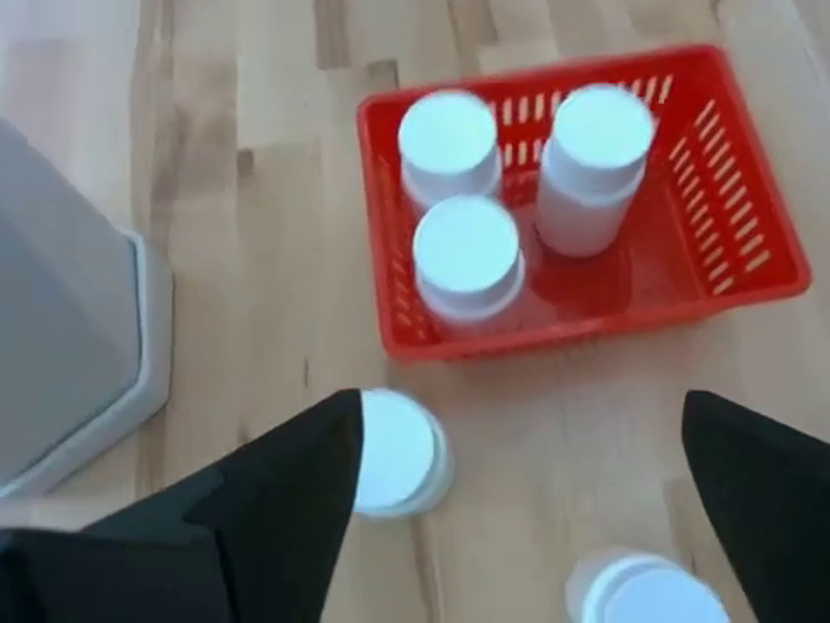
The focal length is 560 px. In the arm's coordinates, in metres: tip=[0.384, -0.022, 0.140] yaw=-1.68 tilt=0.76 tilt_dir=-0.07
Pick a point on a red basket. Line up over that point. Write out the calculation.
Red basket: pixel (747, 225)
Spot straight below the gripper: (514, 494)
Error right in the image ≈ 0.097 m
Error up in the image ≈ 0.097 m
Image right, in the arm's axes = (cos(yaw), sin(yaw)) = (cos(-1.68), sin(-1.68)) = (-0.109, -0.994)
Image up, in the arm's axes = (-sin(yaw), cos(yaw)) = (0.994, -0.109)
Move = error right × image right + error up × image up = 0.097 × (-0.109, -0.994) + 0.097 × (0.994, -0.109) = (0.086, -0.107) m
Target = tip + move = (0.384, -0.022) + (0.086, -0.107) = (0.470, -0.129) m
Distance to move = √(0.086² + (-0.107)²) = 0.137 m
Already lined up (within 0.02 m)? 0.137 ≥ 0.02, so no
